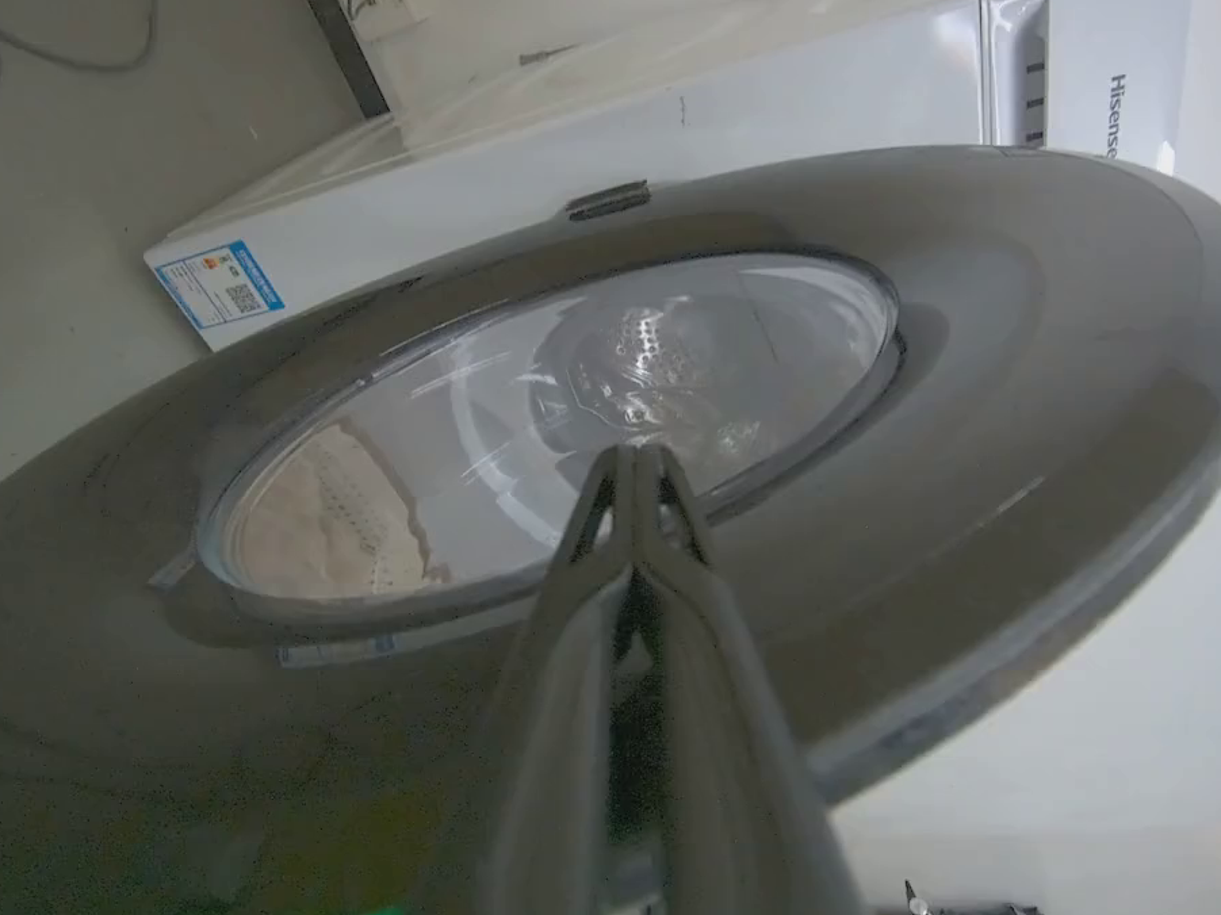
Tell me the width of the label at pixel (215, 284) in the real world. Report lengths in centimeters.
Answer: About 6.7 cm.
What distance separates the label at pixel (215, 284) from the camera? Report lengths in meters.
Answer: About 0.616 m.
